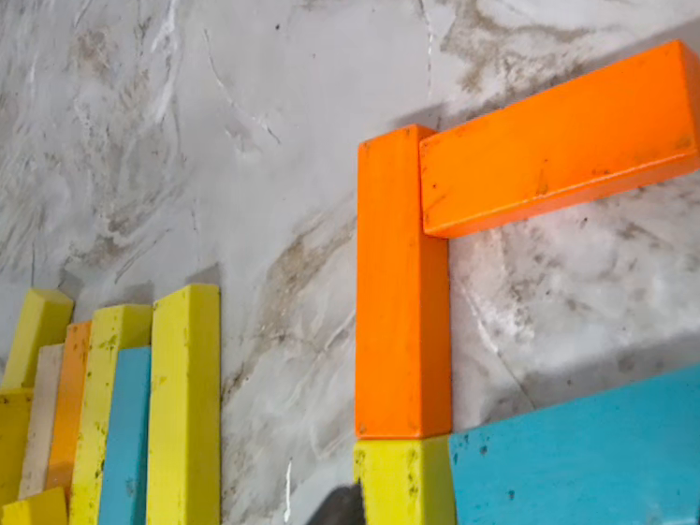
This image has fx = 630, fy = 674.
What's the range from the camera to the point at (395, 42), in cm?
Approximately 23.5 centimeters
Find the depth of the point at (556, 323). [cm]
Approximately 17.1 centimeters
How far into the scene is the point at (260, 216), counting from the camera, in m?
Approximately 0.291 meters
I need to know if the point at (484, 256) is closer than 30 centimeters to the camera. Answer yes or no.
Yes
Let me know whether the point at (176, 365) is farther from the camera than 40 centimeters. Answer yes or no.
No
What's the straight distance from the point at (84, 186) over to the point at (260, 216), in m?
Approximately 0.186 meters
